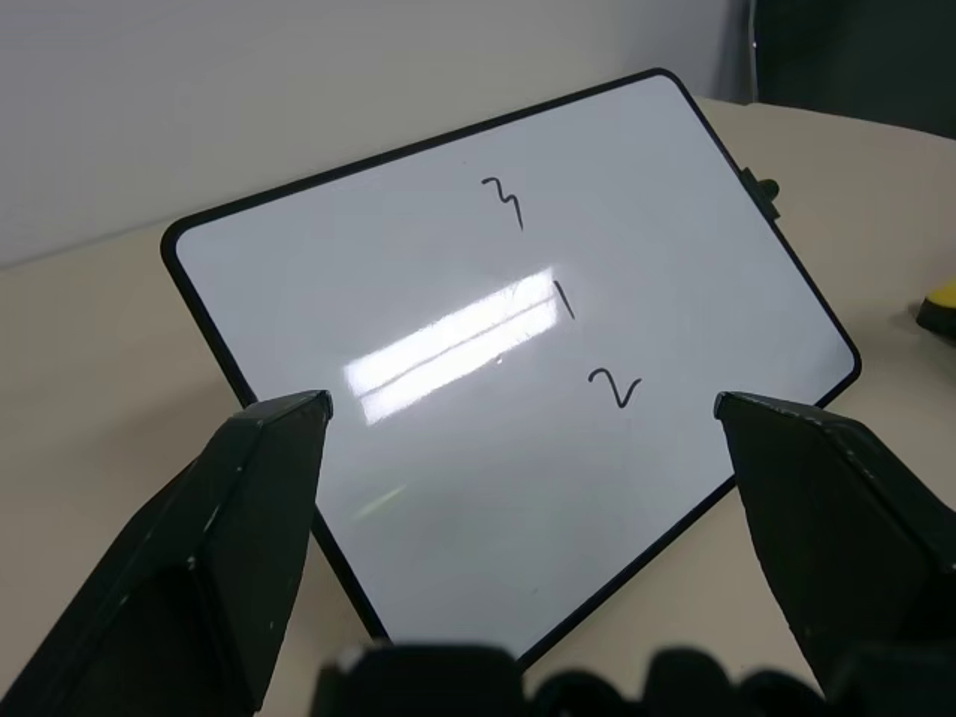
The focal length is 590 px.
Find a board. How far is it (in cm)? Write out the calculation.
Location: (418, 271)
Edges: (418, 142), (650, 559)
Size in the image = sqrt((650 - 418)^2 + (559 - 142)^2) = 477 px
Physical size: about 19.3 cm
Distance from the camera = focal length * physical size / size in the image = 590 * 19.3 / 477 = 23.9 cm
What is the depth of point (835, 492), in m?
0.070
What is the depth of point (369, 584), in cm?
18.9
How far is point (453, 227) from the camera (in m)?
0.235
